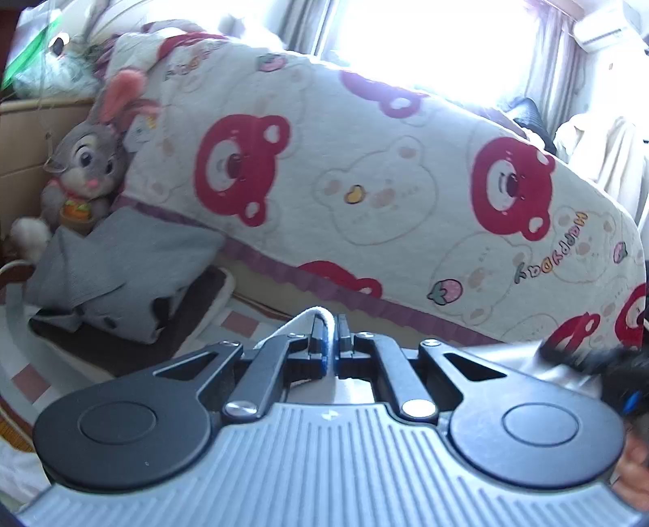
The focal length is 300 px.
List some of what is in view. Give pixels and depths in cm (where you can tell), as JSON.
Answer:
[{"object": "bear-print quilt", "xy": [365, 182], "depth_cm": 58.8}, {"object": "grey plush rabbit", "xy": [84, 170], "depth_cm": 50.0}, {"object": "white garment", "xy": [330, 332]}, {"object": "grey garment", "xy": [118, 276], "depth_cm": 35.3}]

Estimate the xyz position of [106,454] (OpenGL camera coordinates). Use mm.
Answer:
(-44, -39, -38)

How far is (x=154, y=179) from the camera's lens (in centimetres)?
60.7

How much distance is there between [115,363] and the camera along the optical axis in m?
0.33

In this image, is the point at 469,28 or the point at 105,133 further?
the point at 469,28

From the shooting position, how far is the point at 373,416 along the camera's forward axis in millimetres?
61

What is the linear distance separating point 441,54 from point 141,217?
7.725ft

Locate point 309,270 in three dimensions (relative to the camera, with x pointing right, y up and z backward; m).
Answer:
(-0.043, -0.024, -0.654)

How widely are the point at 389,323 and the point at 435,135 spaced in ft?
1.39

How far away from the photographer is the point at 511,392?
6.2cm

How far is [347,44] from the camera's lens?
199.9 cm

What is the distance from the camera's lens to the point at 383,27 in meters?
1.87

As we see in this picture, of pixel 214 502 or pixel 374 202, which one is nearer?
pixel 214 502

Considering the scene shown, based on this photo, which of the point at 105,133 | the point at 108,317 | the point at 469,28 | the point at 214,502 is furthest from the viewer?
the point at 469,28

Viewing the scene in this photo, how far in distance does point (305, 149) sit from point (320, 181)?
2.90 inches

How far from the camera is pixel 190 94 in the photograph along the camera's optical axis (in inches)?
22.60

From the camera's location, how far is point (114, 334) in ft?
1.09

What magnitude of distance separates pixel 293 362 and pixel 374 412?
0.142 ft
